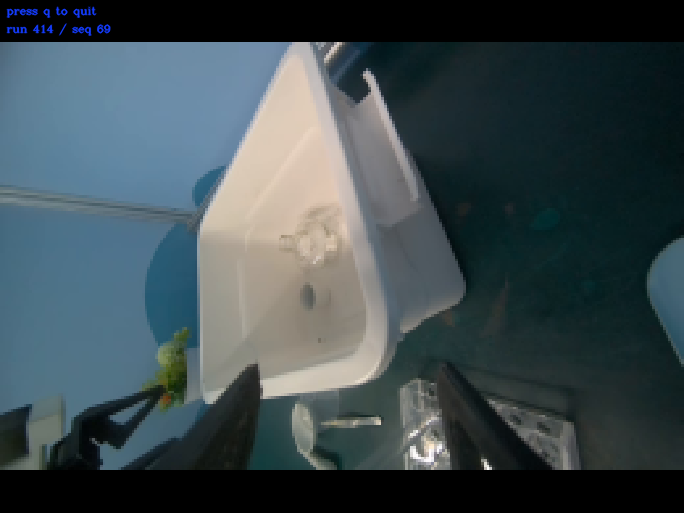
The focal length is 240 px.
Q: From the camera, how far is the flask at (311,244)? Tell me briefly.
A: Estimated at 0.39m.
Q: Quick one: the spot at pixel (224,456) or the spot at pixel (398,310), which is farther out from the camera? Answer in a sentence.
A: That would be the spot at pixel (398,310).
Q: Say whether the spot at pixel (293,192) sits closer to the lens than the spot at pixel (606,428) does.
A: Nope.
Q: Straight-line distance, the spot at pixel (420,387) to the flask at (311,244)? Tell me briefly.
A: Around 0.24m.
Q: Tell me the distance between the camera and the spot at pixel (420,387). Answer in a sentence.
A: It's 0.26m away.
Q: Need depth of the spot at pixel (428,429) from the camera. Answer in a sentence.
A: It's about 0.23m away.
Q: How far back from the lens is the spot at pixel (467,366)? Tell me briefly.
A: Roughly 0.24m.
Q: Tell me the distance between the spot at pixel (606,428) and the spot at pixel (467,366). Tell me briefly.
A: Looks like 0.09m.
